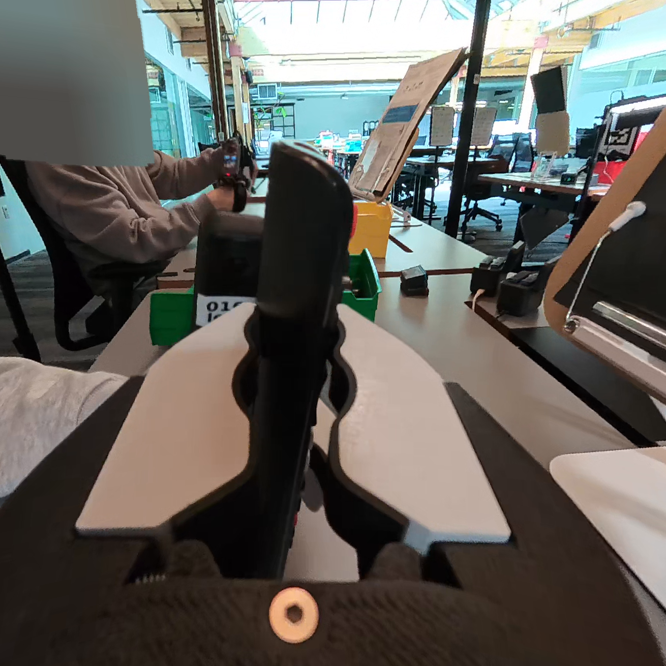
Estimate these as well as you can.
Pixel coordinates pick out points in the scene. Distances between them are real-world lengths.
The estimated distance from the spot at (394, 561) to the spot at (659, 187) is 344 millimeters.
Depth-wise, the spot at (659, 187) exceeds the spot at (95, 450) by 228 millimeters.
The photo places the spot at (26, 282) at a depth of 3180 millimeters.
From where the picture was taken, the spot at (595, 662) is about 54 millimeters away.
